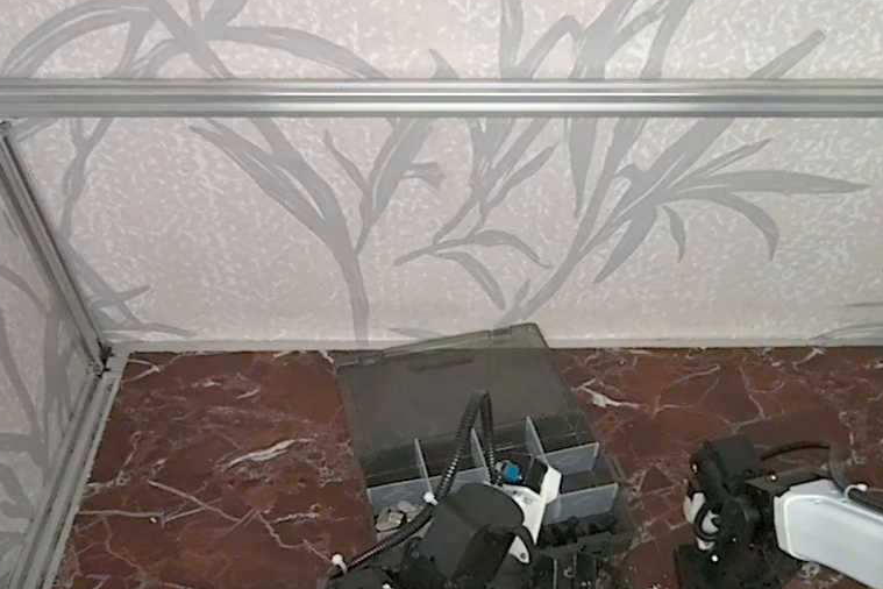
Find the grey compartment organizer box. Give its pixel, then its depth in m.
(404, 446), 1.055 m
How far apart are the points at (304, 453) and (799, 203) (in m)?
0.724
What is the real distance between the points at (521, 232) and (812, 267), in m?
0.413
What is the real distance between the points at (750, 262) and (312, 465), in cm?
65.8
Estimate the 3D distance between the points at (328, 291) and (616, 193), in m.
0.419
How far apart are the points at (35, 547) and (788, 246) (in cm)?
106.6
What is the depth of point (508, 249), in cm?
116.5
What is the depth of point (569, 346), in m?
1.252
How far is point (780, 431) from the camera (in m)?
1.158
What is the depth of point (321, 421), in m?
1.154
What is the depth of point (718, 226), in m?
1.138
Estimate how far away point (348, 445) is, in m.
1.124
